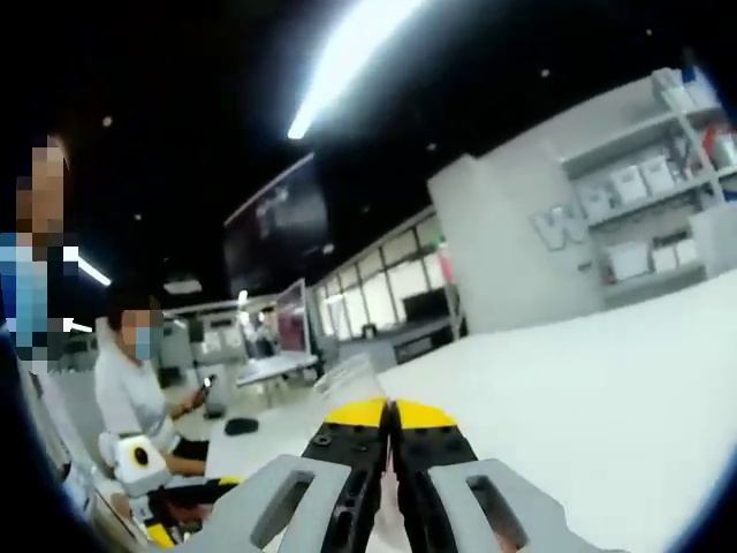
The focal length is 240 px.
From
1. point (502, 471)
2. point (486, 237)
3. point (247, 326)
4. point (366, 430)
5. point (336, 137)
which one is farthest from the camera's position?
point (247, 326)

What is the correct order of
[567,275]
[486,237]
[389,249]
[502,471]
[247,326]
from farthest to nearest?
[247,326] > [389,249] > [486,237] > [567,275] > [502,471]

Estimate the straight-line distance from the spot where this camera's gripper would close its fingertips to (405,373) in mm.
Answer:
736

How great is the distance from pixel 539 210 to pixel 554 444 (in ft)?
8.685

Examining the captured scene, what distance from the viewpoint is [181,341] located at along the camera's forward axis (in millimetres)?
3844

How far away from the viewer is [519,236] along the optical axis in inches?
92.81

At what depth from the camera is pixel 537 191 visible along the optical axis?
2.137 meters

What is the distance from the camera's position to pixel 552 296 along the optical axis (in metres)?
2.136

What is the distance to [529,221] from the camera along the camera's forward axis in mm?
2261

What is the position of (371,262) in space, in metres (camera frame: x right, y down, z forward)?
(-0.263, -0.527, 5.136)

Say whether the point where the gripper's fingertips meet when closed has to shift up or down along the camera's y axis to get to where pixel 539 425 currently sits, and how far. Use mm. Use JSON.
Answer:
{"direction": "down", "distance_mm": 148}

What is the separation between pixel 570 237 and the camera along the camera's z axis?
195.0cm

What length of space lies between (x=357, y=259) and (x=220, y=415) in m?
4.178

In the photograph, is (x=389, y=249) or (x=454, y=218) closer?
(x=454, y=218)

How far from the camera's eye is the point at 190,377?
113.57 inches

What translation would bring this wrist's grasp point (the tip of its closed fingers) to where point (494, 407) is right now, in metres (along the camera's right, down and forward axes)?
(0.194, 0.168, 0.253)

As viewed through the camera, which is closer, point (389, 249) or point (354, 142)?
point (354, 142)

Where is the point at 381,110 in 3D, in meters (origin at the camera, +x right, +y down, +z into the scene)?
(-0.022, -1.790, 1.996)

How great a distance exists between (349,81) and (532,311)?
2924 mm

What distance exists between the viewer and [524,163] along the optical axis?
216.8 cm

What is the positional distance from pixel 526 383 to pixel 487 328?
2.452 meters

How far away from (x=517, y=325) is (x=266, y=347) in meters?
5.093

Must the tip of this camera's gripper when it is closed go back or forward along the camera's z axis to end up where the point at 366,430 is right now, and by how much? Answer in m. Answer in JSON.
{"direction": "back", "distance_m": 0.051}

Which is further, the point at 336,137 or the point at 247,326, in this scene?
the point at 247,326

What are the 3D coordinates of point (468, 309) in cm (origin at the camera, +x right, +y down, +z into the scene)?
(102.6, 27.1, 285.0)

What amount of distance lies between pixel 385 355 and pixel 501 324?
4.504 feet

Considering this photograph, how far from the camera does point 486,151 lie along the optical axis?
2479mm
